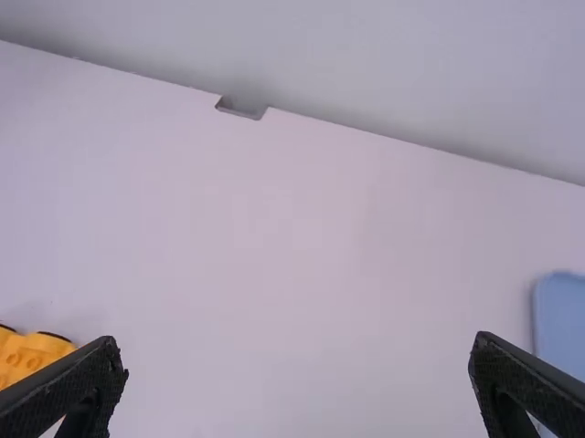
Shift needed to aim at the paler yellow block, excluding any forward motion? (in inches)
Slide 7.8 inches left and 5.0 inches down.

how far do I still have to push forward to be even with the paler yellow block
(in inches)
4.8 inches along the approach axis.

